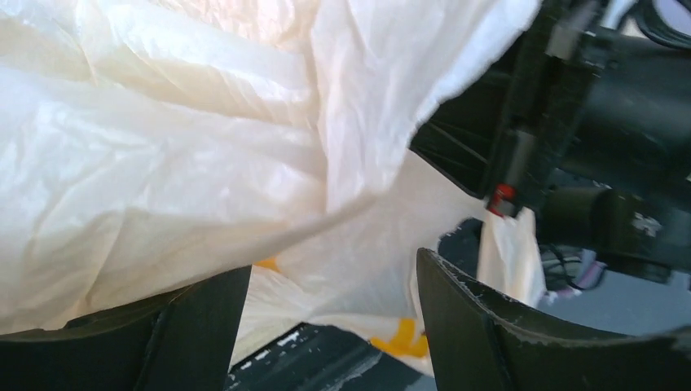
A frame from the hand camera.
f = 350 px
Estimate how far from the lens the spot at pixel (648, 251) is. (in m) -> About 0.263 m from the camera.
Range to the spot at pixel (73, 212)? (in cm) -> I'd estimate 20.5 cm.
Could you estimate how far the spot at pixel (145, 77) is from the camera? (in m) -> The spot at pixel (145, 77) sits about 0.226 m away.
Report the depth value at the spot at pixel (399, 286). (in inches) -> It's about 11.8 in away.
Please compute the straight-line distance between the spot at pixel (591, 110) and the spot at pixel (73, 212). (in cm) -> Somewhere around 26.7 cm.
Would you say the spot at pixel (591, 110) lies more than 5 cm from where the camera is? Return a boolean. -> true
